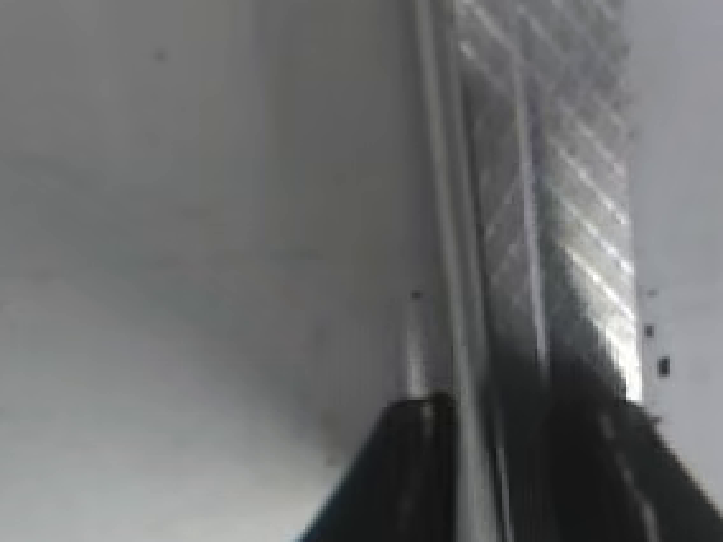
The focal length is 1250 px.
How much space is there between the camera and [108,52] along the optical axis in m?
0.106

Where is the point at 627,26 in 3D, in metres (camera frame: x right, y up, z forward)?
(0.024, 0.022, 0.111)

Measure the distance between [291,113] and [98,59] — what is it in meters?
0.017

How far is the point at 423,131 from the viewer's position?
11.1 cm

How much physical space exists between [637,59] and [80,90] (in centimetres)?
5.0

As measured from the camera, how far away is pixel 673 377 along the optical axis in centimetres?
12.4

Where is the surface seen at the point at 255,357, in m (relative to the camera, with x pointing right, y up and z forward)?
(-0.010, -0.008, 0.118)

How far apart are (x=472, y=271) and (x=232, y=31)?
0.097 feet

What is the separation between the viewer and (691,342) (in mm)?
123

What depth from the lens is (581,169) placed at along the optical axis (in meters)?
0.111

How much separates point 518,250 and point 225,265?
0.026 meters

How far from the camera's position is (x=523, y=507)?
11.4cm

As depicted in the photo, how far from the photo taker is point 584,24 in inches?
4.23

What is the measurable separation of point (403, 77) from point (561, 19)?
0.015 metres

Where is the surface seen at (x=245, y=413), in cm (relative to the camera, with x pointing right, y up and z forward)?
(-1.1, -1.3, 12.0)

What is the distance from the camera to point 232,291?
0.379ft

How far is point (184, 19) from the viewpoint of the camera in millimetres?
106

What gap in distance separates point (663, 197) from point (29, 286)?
58mm
